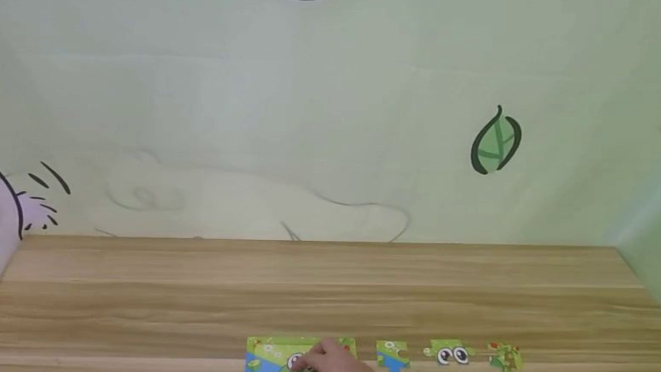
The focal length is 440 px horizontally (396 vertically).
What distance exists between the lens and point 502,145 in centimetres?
62.8

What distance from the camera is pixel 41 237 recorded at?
2.240 feet

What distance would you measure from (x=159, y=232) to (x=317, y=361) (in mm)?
373

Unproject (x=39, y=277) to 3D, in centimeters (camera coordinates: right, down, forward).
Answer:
(-44.1, 15.2, 61.8)

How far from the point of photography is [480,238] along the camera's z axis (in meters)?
0.77

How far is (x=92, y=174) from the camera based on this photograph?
607mm

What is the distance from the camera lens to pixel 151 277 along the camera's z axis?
649 mm

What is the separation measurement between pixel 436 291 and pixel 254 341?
292mm

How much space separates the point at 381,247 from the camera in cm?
75.5

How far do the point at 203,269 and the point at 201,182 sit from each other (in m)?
0.16

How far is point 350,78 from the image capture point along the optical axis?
1.981ft

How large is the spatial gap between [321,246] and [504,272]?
0.971ft

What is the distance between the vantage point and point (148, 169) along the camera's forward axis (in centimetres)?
60.9

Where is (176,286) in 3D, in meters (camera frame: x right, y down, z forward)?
(-0.233, 0.168, 0.639)

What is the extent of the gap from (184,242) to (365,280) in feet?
1.01

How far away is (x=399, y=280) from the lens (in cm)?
69.3

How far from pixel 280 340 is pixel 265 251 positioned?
182 millimetres

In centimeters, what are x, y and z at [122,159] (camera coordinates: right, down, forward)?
(-28.7, -4.2, 59.5)
